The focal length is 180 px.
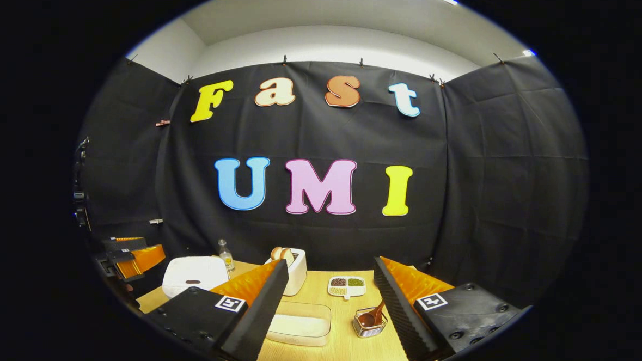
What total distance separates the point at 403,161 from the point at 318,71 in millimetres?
814

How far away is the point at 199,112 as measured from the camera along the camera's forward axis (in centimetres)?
80.4

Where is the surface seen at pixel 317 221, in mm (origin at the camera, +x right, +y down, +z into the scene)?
(-21, 241, 875)

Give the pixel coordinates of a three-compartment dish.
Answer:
[347, 285]

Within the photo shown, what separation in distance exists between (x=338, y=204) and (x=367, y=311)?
590 millimetres

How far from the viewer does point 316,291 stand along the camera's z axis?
0.587 m

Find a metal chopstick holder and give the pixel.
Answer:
(370, 320)

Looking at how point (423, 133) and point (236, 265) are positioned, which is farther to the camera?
point (423, 133)

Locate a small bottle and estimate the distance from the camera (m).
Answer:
[226,255], 0.676 m

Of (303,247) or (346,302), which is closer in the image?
(346,302)

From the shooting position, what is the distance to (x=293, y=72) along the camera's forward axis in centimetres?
87.7

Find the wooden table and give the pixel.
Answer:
(356,353)

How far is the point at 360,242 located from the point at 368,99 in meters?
0.919

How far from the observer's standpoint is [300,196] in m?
0.880

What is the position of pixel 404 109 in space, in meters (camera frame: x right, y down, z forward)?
(0.502, -0.499, 0.897)

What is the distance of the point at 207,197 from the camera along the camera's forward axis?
822 millimetres

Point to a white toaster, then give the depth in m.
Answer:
[294, 271], 0.561 m

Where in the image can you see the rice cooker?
[194,274]

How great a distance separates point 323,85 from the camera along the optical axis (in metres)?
0.889

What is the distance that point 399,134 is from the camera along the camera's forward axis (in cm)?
88.9

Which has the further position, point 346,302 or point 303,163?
point 303,163

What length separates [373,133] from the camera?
88.9cm

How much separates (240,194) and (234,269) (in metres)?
0.455
